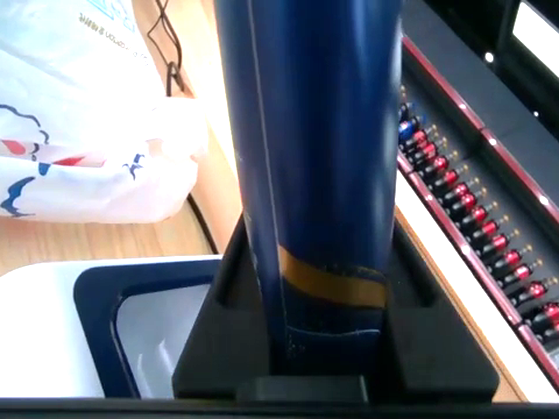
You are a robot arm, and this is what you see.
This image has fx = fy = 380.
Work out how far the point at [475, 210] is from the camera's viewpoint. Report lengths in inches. 73.7 inches
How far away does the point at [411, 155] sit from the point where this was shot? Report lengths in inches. 80.9 inches
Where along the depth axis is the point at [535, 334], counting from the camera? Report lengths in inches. 64.5 inches
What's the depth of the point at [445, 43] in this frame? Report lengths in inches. 89.1 inches
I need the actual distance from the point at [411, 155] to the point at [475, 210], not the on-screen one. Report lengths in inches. 17.1 inches
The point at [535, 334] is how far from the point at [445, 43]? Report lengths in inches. 66.0 inches
